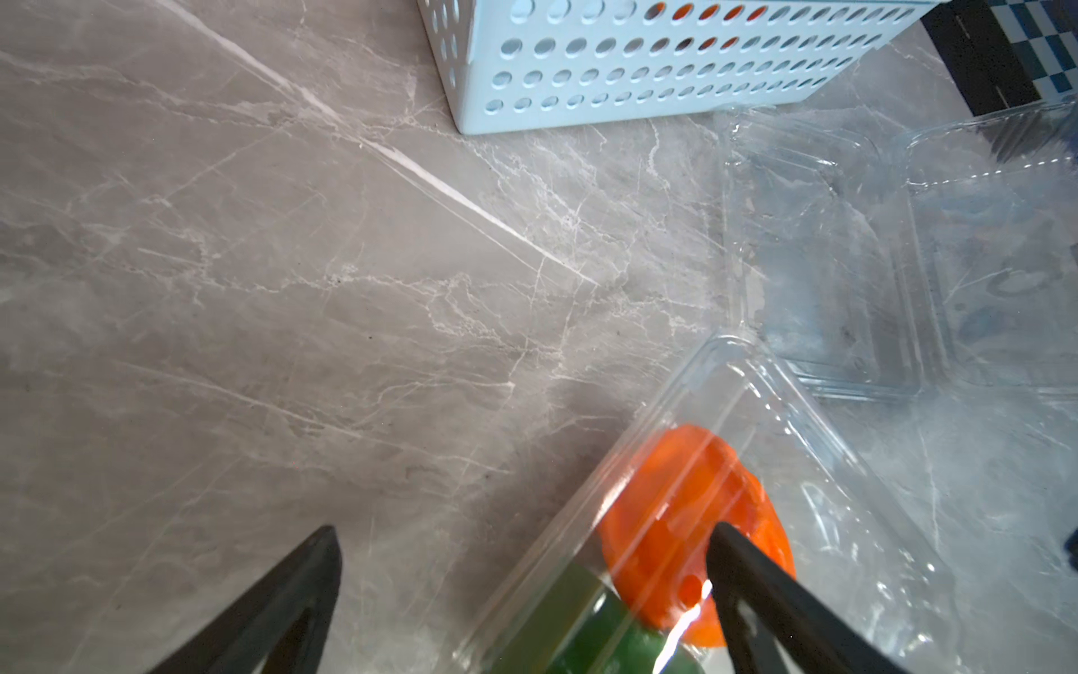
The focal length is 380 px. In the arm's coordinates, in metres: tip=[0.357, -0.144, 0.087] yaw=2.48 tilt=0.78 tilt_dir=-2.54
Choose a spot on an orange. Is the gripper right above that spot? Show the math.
Orange: pixel (671, 501)
Going straight down, the gripper lands at: (482, 502)
Gap right in the image ≈ 0.064 m
Gap up in the image ≈ 0.003 m
Image right, in the arm's axes = (cos(yaw), sin(yaw)) = (cos(2.48), sin(2.48)) = (-0.789, 0.614)
Image up, in the arm's axes = (-sin(yaw), cos(yaw)) = (-0.614, -0.789)
Move = gap right × image right + gap up × image up = 0.064 × (-0.789, 0.614) + 0.003 × (-0.614, -0.789) = (-0.052, 0.037) m
Target = tip + move = (0.357, -0.144) + (-0.052, 0.037) = (0.305, -0.107) m
Length of the move = √((-0.052)² + 0.037²) = 0.064 m
Lined up (within 0.02 m)? 0.064 ≥ 0.02, so no
